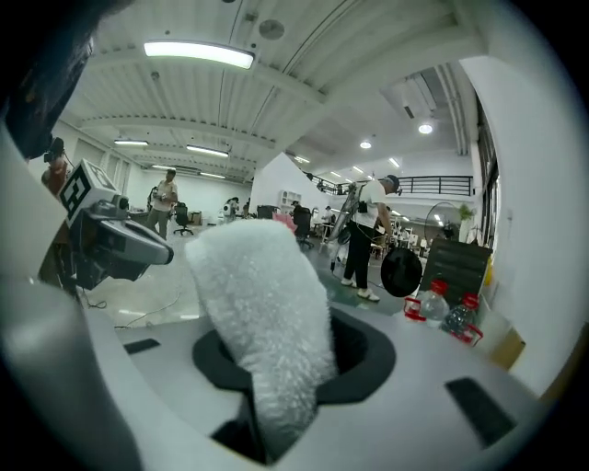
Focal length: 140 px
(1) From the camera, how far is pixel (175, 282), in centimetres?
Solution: 148.9 centimetres.
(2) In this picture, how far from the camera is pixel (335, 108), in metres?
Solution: 1.400 metres.
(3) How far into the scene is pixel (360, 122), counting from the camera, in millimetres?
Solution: 4221 millimetres.
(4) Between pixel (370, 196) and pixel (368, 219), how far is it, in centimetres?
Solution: 26.3 centimetres.
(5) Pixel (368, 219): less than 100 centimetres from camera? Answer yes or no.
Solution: No.
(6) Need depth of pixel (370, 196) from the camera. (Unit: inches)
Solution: 55.4 inches.
